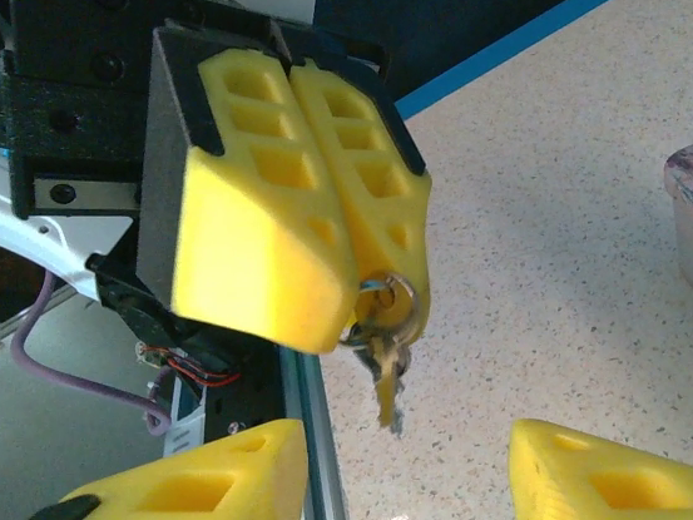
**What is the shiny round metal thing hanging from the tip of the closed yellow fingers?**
It is a key ring.

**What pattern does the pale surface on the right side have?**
Small dark speckles

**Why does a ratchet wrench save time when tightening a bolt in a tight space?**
It can swing back without turning the bolt, so you don't have to lift it off and reposition it after each stroke.

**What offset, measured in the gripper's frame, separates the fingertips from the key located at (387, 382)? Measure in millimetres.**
Your fingertips get to the key located at (387, 382) if you move the hand 3 mm left, 12 mm up and 3 mm forward.

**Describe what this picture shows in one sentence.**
A robot gripper with yellow fingers holds a ring of keys above a pale speckled surface, while another pair of yellow fingers sits open at the bottom of the view.

